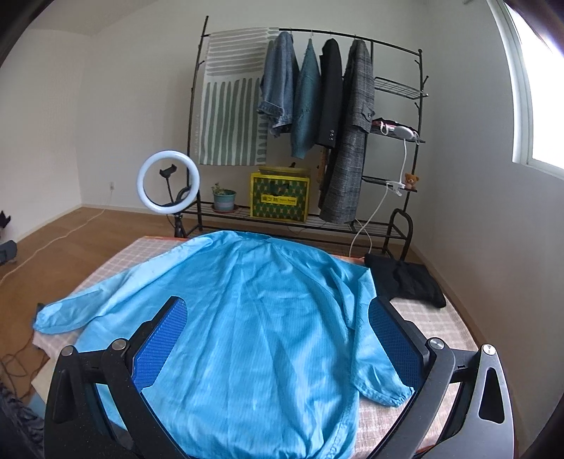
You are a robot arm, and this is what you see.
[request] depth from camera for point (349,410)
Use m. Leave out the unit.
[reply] 0.253
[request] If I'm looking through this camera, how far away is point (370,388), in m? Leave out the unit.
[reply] 0.286
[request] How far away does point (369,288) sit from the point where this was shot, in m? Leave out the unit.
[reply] 0.548
